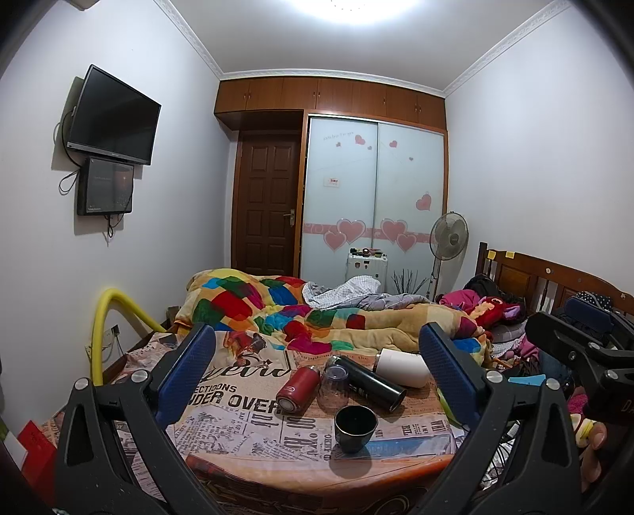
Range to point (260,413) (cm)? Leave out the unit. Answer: 42.6
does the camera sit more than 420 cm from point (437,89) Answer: nope
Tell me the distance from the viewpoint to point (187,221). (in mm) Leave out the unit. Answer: 2016
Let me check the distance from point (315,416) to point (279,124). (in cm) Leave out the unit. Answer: 292.1
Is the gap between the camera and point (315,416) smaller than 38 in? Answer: yep
